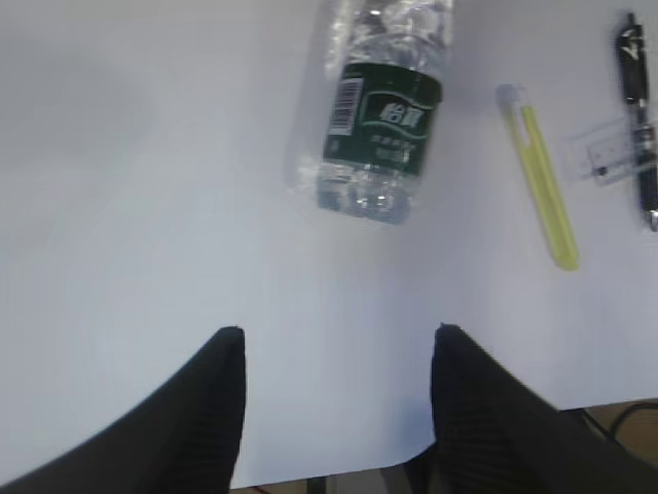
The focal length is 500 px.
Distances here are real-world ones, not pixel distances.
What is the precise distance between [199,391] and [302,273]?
0.25m

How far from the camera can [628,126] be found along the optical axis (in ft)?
1.12

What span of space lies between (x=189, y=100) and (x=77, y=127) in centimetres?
7.0

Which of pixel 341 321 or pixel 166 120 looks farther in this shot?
pixel 341 321

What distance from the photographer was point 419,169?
0.948 feet

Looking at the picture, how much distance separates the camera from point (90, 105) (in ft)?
1.03

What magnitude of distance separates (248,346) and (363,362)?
0.259 ft

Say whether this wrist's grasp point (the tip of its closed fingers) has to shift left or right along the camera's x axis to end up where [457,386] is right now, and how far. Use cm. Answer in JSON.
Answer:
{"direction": "right", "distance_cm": 2.3}

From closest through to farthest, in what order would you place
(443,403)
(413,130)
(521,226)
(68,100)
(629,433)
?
(443,403), (413,130), (68,100), (521,226), (629,433)

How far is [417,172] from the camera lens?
11.30 inches

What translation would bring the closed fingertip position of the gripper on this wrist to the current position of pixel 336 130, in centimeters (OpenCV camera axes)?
(0.2, -8.8, 16.5)

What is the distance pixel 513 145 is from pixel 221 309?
0.22 m

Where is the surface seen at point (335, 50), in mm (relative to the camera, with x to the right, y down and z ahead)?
(4, -114, 324)

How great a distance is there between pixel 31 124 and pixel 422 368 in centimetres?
29.7

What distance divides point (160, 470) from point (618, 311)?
0.37 m

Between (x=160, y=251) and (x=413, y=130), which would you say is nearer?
(x=413, y=130)

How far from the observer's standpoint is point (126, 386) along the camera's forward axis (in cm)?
33.4

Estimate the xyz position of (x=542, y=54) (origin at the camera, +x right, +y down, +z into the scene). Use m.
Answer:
(0.140, -0.115, 0.334)

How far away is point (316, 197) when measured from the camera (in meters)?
0.33

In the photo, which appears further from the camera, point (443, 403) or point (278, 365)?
point (278, 365)

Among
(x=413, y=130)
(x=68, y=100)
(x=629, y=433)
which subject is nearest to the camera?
(x=413, y=130)

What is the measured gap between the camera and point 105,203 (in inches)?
12.62

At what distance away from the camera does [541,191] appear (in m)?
0.34

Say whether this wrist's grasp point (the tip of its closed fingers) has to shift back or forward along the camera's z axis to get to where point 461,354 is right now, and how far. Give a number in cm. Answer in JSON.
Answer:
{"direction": "back", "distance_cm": 1.9}

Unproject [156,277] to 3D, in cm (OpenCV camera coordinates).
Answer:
(-11.1, 3.1, 32.8)

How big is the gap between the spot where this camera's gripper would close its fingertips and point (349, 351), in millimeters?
230

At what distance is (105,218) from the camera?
0.32m
